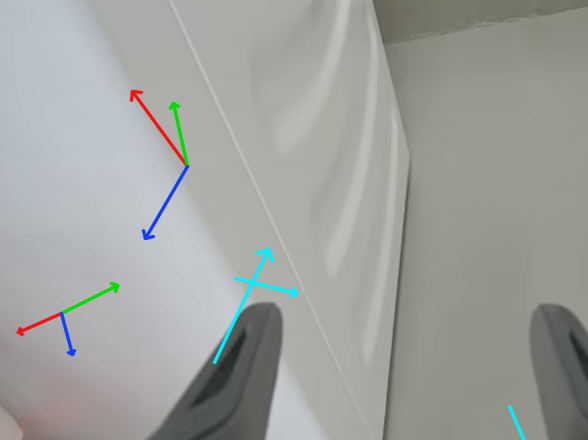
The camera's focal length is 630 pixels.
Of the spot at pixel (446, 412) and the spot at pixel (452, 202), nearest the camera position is the spot at pixel (446, 412).
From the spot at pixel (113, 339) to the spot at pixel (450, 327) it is 31 centimetres.
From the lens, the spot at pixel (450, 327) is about 53 centimetres away.
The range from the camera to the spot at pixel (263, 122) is 34 centimetres.
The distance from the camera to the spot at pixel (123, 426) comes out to 38 centimetres.
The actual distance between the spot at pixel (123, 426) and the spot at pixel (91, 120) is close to 21 centimetres.
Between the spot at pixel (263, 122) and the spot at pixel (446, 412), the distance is 27 centimetres.
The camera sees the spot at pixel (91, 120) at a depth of 24 centimetres.
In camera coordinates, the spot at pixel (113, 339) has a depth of 32 centimetres.
